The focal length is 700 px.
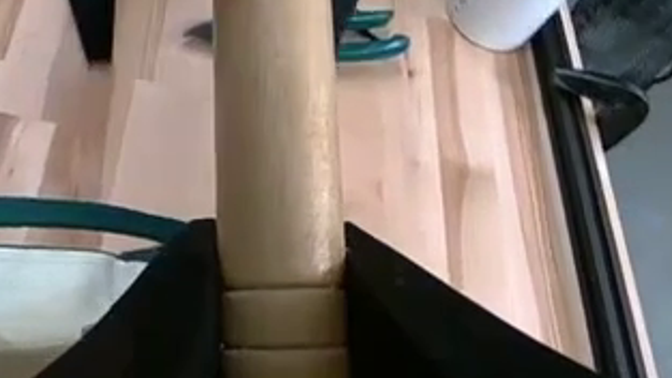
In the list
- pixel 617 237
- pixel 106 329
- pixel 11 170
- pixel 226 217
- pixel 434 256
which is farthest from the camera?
pixel 617 237

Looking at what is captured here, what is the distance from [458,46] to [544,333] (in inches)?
9.19

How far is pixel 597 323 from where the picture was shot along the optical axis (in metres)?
0.49

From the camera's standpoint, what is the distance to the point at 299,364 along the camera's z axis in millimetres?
87

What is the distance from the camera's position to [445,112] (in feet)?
1.78

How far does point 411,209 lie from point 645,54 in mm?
1454

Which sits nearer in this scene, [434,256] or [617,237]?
[434,256]

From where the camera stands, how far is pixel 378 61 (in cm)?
54.4

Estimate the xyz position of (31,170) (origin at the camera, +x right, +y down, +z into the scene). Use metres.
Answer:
(-0.187, -0.010, 0.403)

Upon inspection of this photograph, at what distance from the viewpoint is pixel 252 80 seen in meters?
0.09

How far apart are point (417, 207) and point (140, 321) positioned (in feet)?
1.41

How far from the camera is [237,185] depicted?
9.0 cm

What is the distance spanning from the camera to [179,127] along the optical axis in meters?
0.46

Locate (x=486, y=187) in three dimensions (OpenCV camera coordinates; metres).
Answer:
(0.103, -0.002, 0.522)

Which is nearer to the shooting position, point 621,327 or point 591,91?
point 621,327

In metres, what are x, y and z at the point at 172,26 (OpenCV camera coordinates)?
(-0.119, -0.118, 0.490)

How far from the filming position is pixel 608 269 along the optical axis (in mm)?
506

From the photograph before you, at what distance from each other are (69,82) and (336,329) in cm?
40.2

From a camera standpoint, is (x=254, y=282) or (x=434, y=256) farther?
(x=434, y=256)

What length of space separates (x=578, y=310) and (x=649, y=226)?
1381mm

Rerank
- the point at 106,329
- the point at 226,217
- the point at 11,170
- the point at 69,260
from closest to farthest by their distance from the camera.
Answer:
the point at 106,329 < the point at 226,217 < the point at 69,260 < the point at 11,170

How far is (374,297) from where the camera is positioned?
0.268 feet
